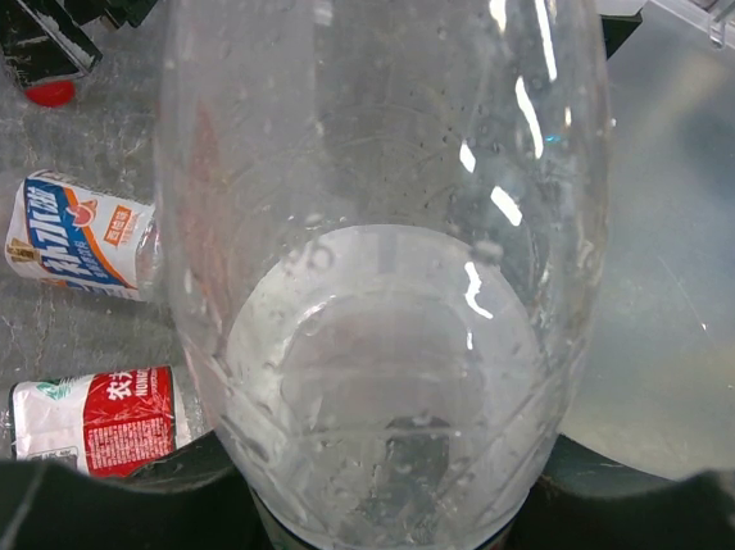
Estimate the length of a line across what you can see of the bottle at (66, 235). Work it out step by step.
True size ≈ 6.3 cm
Opposite edges: (57, 285), (77, 183)
Size in pixels = √((77 − 57)² + (285 − 183)²) = 104 px
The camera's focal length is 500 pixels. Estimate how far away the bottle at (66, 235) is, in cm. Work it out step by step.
Distance = focal length × true size ÷ size in pixels = 500 × 6.3 ÷ 104 = 30.3 cm
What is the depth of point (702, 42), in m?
0.648
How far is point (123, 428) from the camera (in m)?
0.280
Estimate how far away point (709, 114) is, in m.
0.612
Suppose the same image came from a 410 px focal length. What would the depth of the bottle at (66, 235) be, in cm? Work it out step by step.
Distance = focal length × true size ÷ size in pixels = 410 × 6.3 ÷ 104 = 24.8 cm
